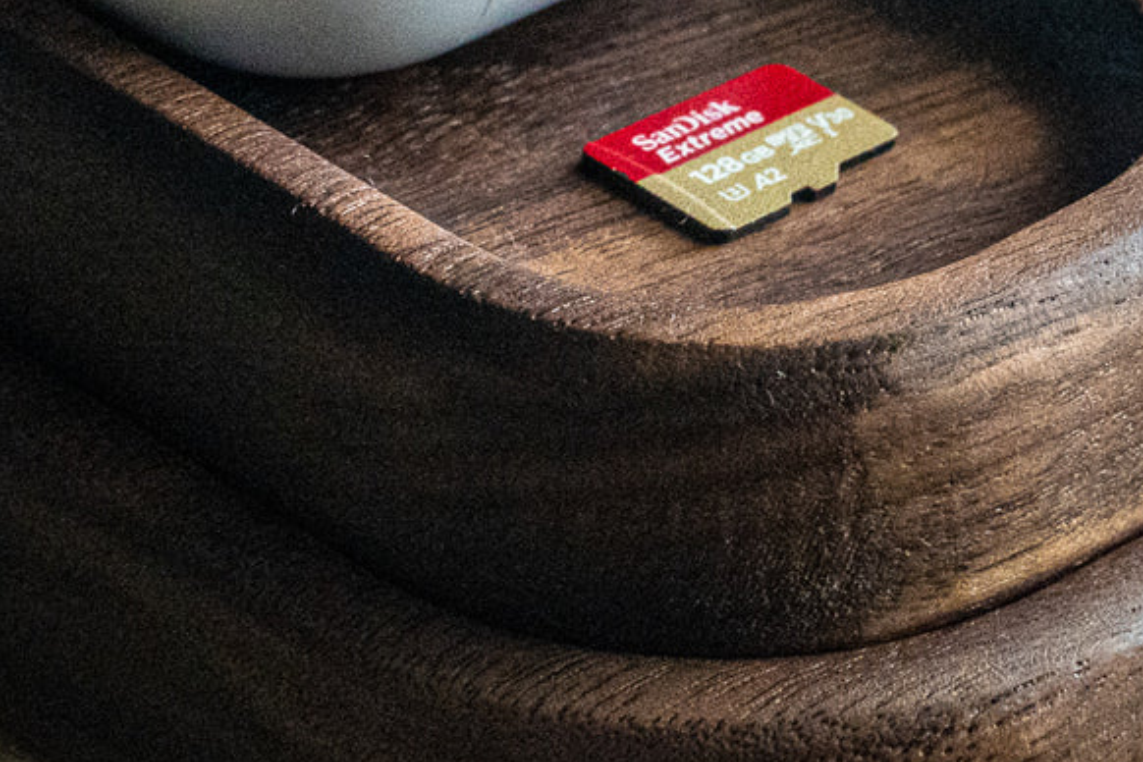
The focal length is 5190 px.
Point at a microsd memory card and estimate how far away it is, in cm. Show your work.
Location: (741, 148)
Edge pixels: (601, 169), (886, 122)
Size in the image = √((886 − 601)² + (169 − 122)²) = 289 px
Actual size ≈ 1.4 cm
Depth = focal length × actual size / size in the image = 5190 × 1.4 / 289 = 25.1 cm
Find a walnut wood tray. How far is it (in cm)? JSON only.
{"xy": [474, 205], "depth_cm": 25.7}
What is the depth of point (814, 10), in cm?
27.2
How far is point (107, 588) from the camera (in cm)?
25.5
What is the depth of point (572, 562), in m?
0.245
